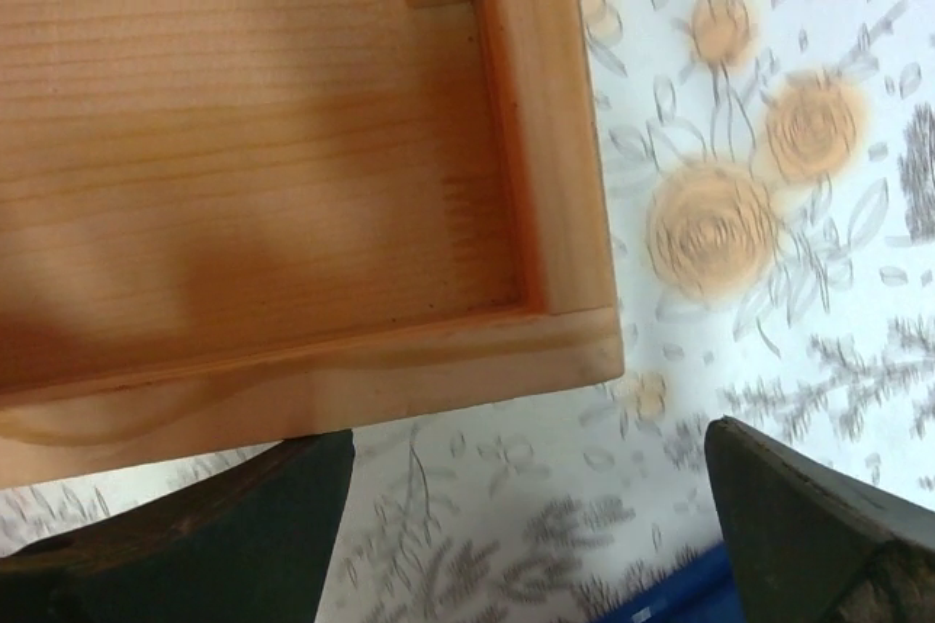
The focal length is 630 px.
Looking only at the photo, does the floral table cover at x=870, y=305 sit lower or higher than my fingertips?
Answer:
The floral table cover at x=870, y=305 is higher in the photo.
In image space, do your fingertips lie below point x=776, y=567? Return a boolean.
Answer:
False.
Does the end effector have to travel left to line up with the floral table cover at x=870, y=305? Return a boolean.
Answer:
False
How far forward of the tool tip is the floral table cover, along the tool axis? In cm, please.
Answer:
5.2cm from the fingertips.
